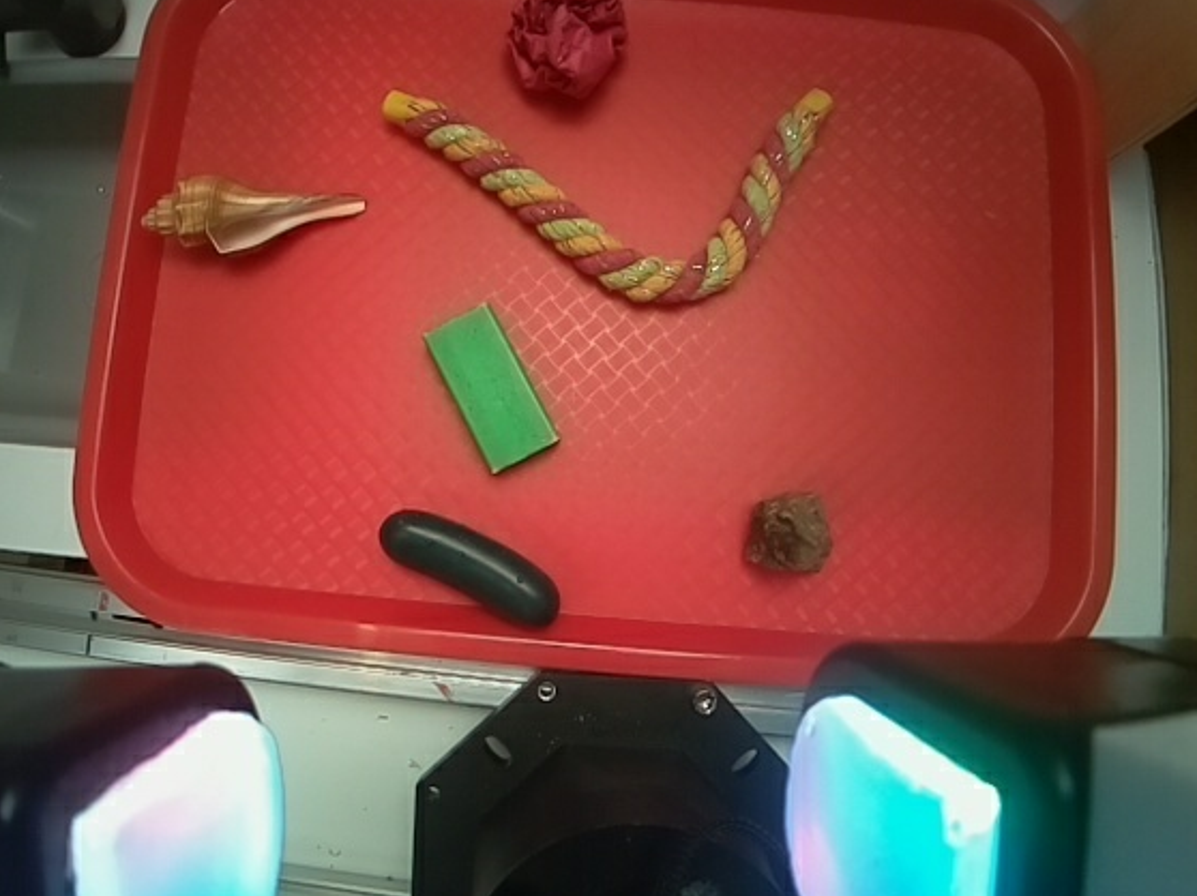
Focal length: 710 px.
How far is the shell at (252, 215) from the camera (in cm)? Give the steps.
Actual span ≈ 2.4 cm
Endpoints: (247, 251), (256, 192)
Apparent span = √((256 - 247)² + (251 - 192)²) = 60 px
Depth = focal length · actual span / apparent span = 710 · 2.4 / 60 = 28.4 cm
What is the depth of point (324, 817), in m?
0.287
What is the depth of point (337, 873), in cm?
28.6
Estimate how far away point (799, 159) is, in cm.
28.3
